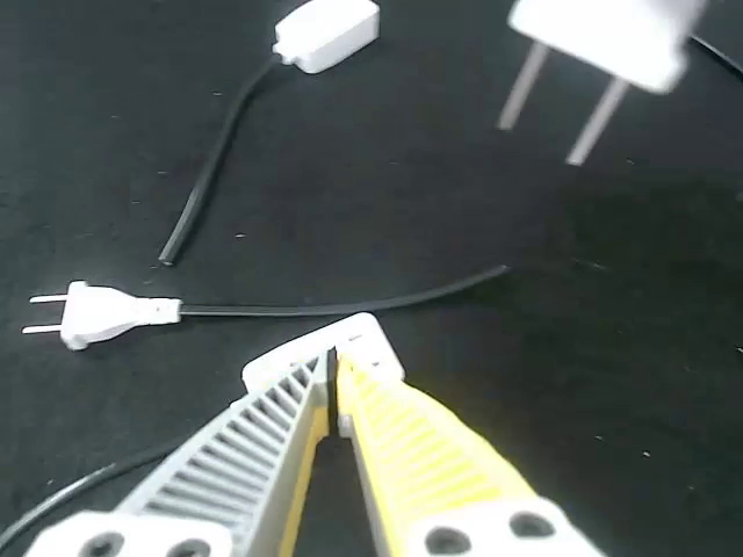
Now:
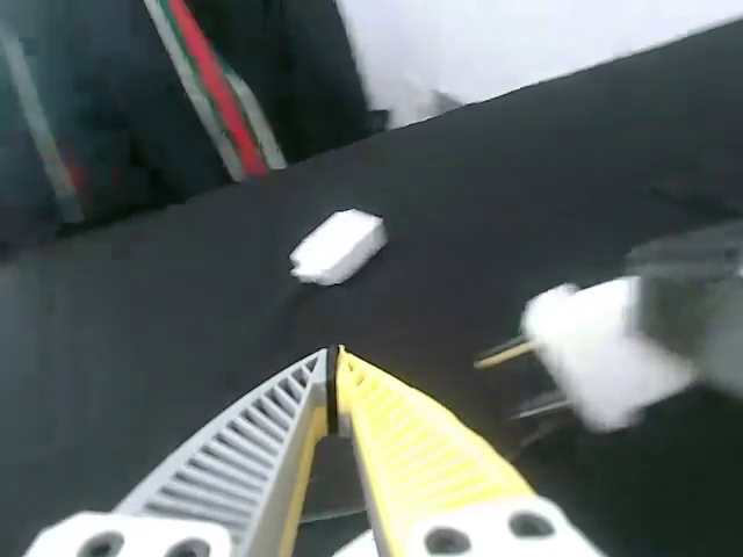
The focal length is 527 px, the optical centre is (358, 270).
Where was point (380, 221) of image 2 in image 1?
[376, 8]
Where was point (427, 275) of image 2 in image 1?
[417, 87]
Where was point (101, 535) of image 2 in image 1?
on the gripper
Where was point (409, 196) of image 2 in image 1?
out of view
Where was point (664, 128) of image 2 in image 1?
out of view
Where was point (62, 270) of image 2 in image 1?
out of view
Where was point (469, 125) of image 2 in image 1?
out of view
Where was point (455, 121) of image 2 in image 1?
out of view
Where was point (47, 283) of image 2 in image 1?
out of view
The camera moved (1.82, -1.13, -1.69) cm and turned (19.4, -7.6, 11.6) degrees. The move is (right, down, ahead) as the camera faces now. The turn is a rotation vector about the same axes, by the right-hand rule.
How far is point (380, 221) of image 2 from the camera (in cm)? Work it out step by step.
Same point in image 1: (376, 8)
Lens distortion: small
With the camera's turn undone = (376, 8) rotated by (-19.4, 7.6, -11.6) degrees = (410, 198)
Parallax in x = 410 - 380 = 30 px
Pixels from centre = 410 - 358 = 52 px
Depth = (focal length × move right - pixels from centre × move ahead) / parallax = (527 × 1.82 - 52 × (-1.69)) / 30 = (959.14 - (-87.88)) / 30 = 1047.02 / 30 = 34.9 cm
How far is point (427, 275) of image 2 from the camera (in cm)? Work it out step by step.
Same point in image 1: (417, 87)
Lens distortion: small
With the camera's turn undone = (417, 87) rotated by (-19.4, 7.6, -11.6) degrees = (464, 255)
Parallax in x = 464 - 427 = 37 px
Pixels from centre = 464 - 358 = 106 px
Depth = (focal length × move right - pixels from centre × move ahead) / parallax = (527 × 1.82 - 106 × (-1.69)) / 37 = (959.14 - (-179.14)) / 37 = 1138.28 / 37 = 30.8 cm
